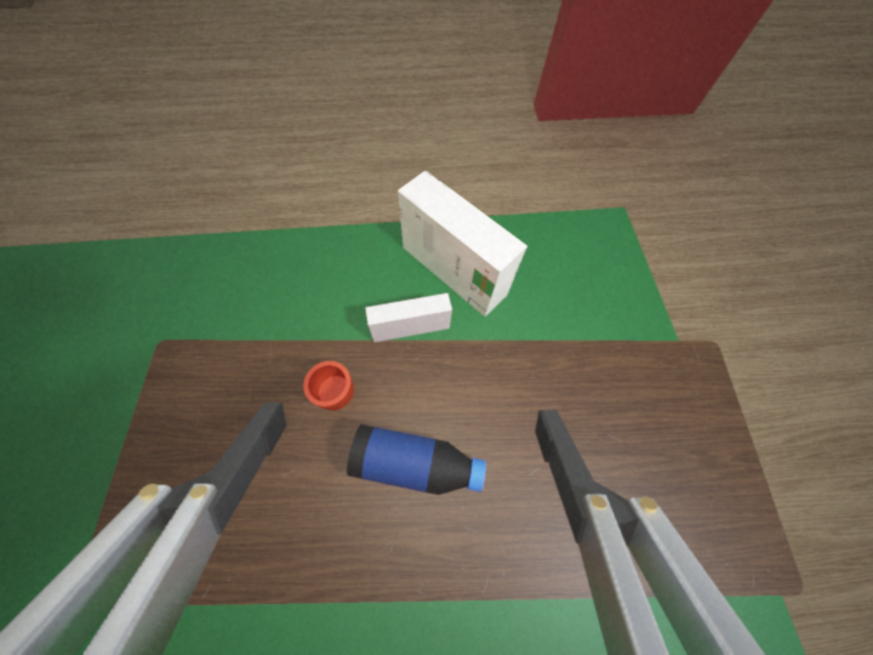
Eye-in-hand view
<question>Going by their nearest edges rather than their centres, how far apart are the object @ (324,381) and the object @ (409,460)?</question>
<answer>roughly 32 millimeters</answer>
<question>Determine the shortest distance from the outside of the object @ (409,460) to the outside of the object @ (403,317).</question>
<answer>roughly 102 millimeters</answer>
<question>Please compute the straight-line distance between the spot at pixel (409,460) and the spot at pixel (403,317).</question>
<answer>roughly 149 millimeters</answer>
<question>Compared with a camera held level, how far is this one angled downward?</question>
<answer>roughly 66°</answer>
